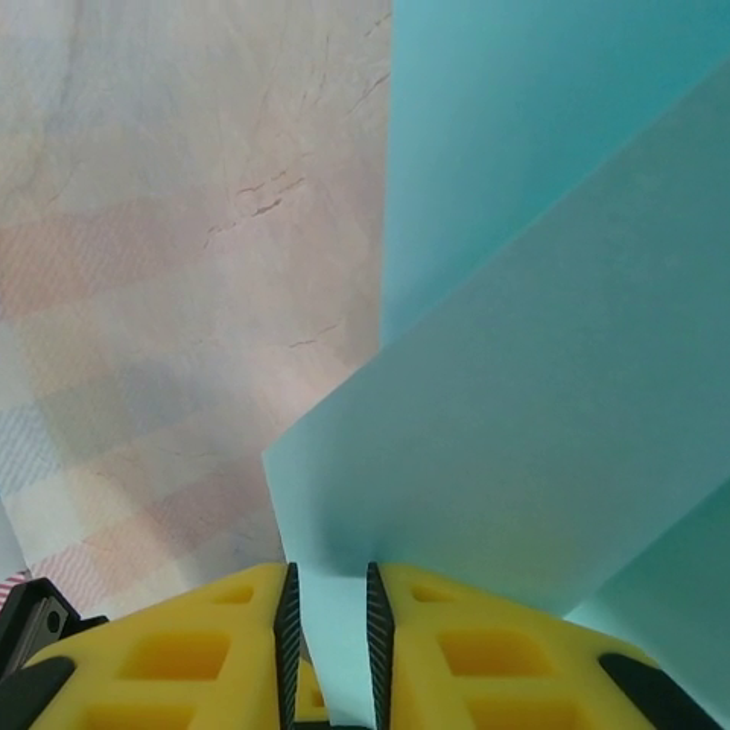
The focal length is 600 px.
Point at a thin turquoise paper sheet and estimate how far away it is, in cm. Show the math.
Position in the image: (628, 350)
Endpoints: (491, 260), (696, 505)
Apparent size = √((696 − 491)² + (505 − 260)²) = 319 px
Actual size ≈ 3.6 cm
Depth = focal length × actual size / apparent size = 600 × 3.6 / 319 = 6.8 cm
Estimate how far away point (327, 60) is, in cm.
9.1
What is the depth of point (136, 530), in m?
0.257
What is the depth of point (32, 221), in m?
0.220
